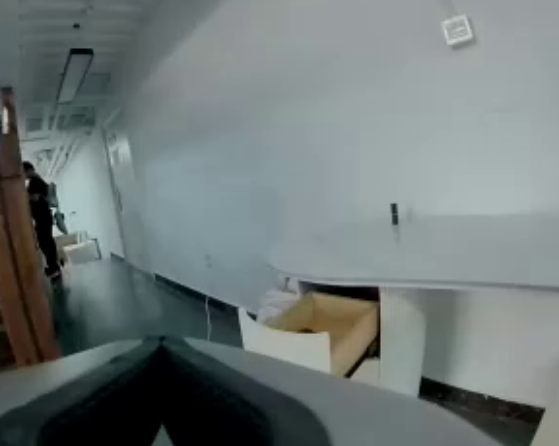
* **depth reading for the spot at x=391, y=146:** 3.8 ft
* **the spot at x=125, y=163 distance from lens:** 10.6 ft
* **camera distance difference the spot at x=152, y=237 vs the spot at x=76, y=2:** 5.1 ft
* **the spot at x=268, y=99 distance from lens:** 4.9 ft
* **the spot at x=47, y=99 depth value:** 9.3 ft
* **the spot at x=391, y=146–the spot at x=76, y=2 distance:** 7.8 ft
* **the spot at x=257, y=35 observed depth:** 4.6 ft
